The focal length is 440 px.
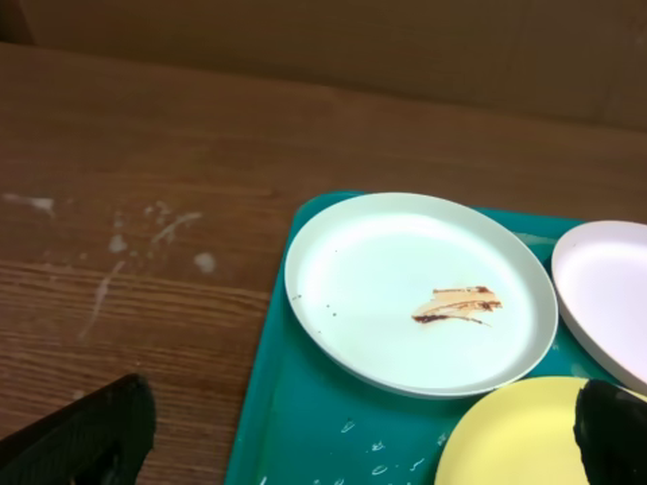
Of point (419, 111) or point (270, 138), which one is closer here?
point (270, 138)

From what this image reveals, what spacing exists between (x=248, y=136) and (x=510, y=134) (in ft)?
1.019

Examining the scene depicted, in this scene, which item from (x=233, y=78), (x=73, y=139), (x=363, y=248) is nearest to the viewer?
(x=363, y=248)

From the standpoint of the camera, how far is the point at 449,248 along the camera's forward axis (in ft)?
1.128

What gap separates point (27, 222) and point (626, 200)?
0.540m

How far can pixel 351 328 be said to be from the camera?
0.282 m

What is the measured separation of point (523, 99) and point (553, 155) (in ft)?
0.400

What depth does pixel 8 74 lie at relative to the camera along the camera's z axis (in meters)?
0.546

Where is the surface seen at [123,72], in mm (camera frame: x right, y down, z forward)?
(-252, -216, 577)

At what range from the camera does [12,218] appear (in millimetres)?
353

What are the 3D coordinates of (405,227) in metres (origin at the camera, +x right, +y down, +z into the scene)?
(0.067, -0.013, 0.355)

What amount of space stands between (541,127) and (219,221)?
425mm

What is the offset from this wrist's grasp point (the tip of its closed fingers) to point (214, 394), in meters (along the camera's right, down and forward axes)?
(-0.068, 0.050, 0.155)

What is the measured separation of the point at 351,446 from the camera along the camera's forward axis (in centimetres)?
22.6

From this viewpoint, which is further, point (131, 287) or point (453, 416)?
point (131, 287)

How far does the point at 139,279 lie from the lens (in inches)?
12.30

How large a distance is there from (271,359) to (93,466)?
0.177 meters

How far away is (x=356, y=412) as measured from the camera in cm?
24.0

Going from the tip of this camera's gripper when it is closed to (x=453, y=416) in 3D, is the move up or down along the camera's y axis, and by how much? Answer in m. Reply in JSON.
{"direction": "down", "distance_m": 0.064}

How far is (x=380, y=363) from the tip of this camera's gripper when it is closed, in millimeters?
174

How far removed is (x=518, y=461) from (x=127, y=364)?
22.2cm

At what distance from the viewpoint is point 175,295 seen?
0.302 metres

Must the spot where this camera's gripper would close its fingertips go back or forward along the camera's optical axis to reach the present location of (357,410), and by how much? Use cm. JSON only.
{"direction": "forward", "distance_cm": 14.7}

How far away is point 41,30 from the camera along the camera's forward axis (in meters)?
0.637

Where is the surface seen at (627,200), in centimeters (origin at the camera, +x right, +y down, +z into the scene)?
(31.4, -4.4, 42.3)

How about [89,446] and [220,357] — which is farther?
[220,357]

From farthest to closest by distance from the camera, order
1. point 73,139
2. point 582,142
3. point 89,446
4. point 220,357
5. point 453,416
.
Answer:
point 582,142, point 73,139, point 220,357, point 453,416, point 89,446
